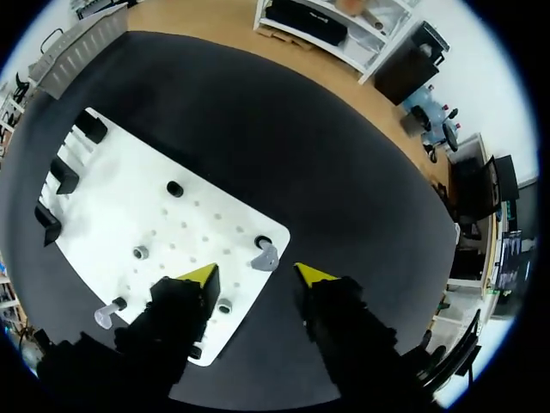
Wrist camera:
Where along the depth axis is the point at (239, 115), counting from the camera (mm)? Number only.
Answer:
163
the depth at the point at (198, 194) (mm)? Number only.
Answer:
140
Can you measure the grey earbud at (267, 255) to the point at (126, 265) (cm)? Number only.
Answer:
12.3
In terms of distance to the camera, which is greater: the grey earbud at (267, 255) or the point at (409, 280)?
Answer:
point at (409, 280)
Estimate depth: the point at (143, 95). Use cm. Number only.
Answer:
15.0
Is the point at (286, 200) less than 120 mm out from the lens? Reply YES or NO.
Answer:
NO
